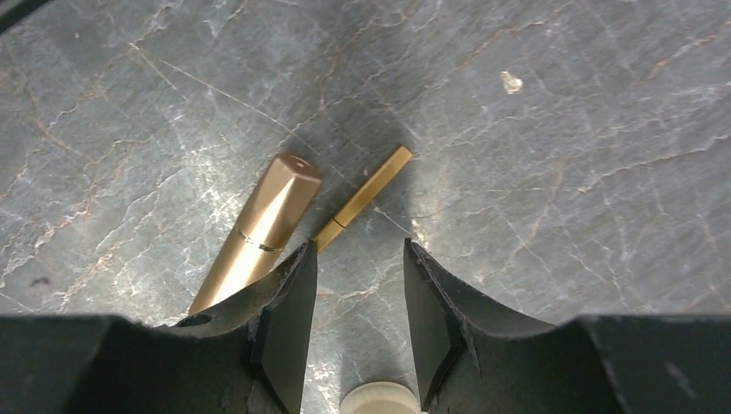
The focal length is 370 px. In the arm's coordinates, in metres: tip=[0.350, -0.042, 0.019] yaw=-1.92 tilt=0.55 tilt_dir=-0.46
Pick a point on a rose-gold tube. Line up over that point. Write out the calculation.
Rose-gold tube: pixel (285, 190)
Going straight down, the gripper lands at: (358, 238)
Gap right in the picture ≈ -0.025 m
Gap up in the picture ≈ 0.029 m
Picture right, in the arm's axes = (cos(yaw), sin(yaw)) = (cos(-1.92), sin(-1.92)) = (-0.342, -0.940)
Picture up, in the arm's axes = (-sin(yaw), cos(yaw)) = (0.940, -0.342)
Move = gap right × picture right + gap up × picture up = -0.025 × (-0.342, -0.940) + 0.029 × (0.940, -0.342) = (0.036, 0.014) m
Goal = tip + move = (0.350, -0.042) + (0.036, 0.014) = (0.386, -0.028) m
Distance to move = √(0.036² + 0.014²) = 0.039 m
Lined up before the move (within 0.02 m)? 0.039 ≥ 0.02, so no
